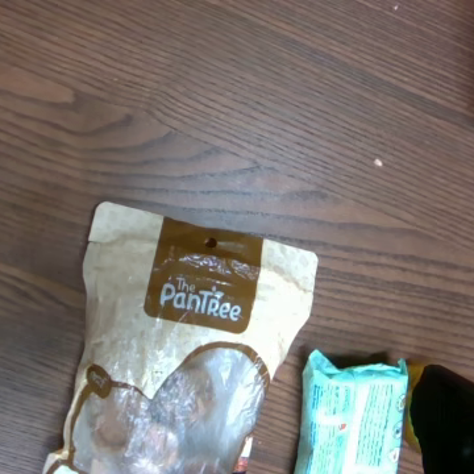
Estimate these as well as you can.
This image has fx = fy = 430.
fingertips to the packet seen at column 356, row 396 along approach axis: 142 millimetres
fingertips to the Pantree pouch seen at column 200, row 291 along approach axis: 157 millimetres
hand lateral shift for the Pantree pouch seen at column 200, row 291: right 10 millimetres
the packet seen at column 356, row 396 lateral side: right
